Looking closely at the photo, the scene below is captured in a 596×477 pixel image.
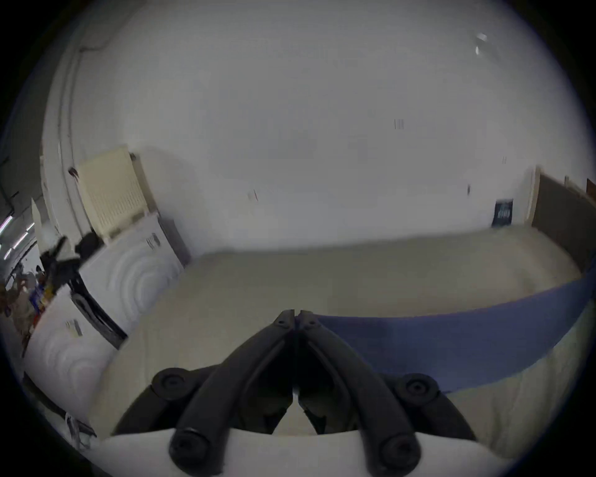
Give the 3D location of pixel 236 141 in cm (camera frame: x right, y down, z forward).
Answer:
(-25.3, -40.0, 61.9)

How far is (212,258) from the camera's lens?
0.816 meters

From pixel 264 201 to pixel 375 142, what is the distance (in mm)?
501

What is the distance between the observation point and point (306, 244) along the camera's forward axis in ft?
2.515

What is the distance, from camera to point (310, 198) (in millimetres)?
686

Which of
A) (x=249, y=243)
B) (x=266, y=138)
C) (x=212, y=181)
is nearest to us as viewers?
(x=266, y=138)

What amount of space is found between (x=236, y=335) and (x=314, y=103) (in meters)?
0.775

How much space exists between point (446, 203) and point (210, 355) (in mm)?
981

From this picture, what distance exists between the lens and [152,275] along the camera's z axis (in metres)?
0.718

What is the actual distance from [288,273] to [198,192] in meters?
0.613

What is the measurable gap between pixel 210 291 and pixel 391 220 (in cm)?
76.3

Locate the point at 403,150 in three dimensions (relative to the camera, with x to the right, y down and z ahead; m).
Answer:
(0.379, -0.322, 0.514)

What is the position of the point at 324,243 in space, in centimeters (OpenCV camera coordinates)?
(11.2, 1.8, 74.2)

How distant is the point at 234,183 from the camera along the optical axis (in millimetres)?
719

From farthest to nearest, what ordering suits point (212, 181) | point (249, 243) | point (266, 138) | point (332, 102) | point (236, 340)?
1. point (249, 243)
2. point (212, 181)
3. point (266, 138)
4. point (332, 102)
5. point (236, 340)

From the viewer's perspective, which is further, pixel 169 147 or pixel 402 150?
pixel 169 147

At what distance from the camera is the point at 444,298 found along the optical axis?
0.338 metres

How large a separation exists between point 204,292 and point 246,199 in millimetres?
430

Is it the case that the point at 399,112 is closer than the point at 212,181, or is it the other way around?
the point at 399,112

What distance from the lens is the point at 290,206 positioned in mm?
722

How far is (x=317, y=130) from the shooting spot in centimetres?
54.9

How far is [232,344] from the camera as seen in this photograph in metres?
0.382

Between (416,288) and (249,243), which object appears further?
(249,243)
